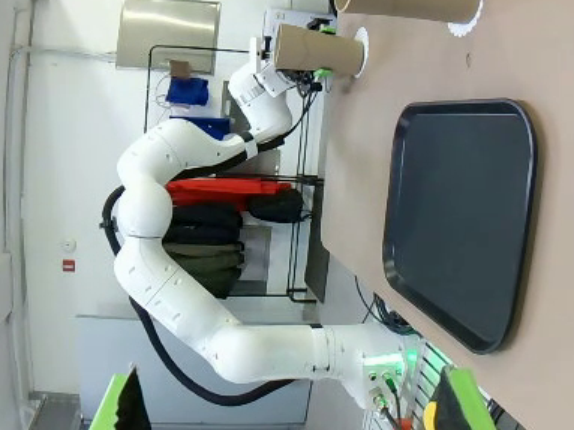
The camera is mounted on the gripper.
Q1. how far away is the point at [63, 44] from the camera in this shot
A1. Depth: 4019 mm.

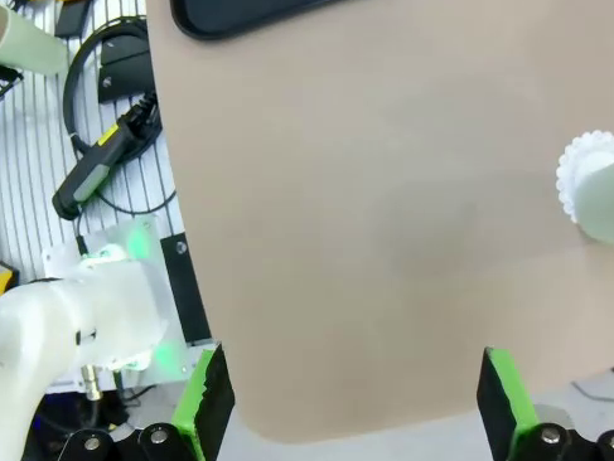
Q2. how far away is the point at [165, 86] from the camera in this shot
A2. Depth: 467 mm.

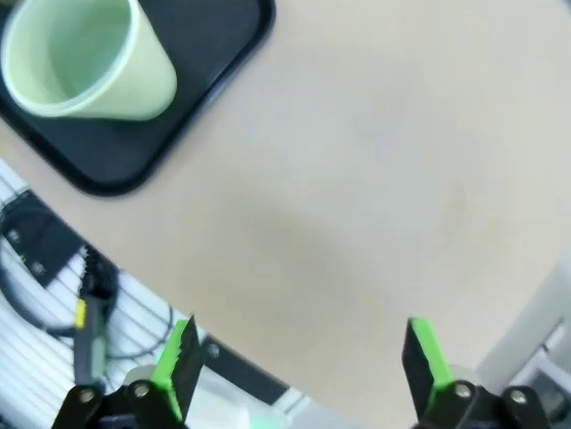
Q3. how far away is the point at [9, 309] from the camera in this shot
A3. Depth: 476 mm.

